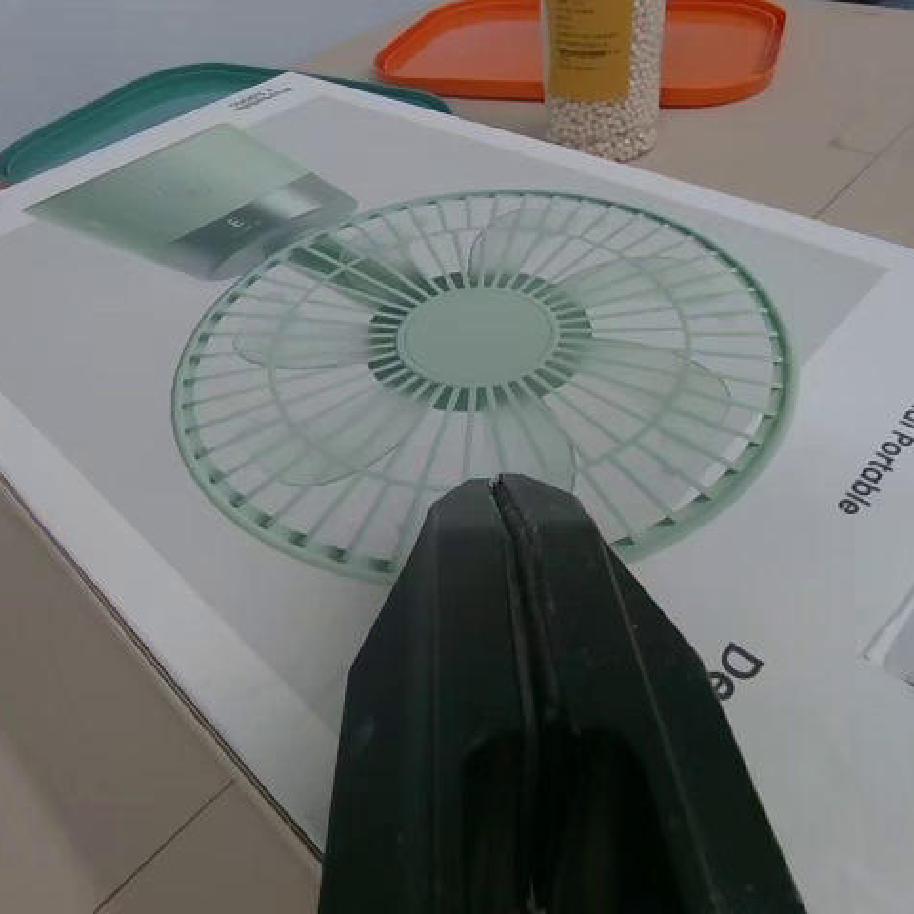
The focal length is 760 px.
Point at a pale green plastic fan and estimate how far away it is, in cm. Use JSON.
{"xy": [555, 337], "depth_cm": 13.6}
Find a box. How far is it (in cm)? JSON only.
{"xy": [233, 337], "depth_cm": 14.3}
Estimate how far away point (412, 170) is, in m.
0.187
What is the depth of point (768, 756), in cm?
8.7
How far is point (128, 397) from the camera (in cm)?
13.4
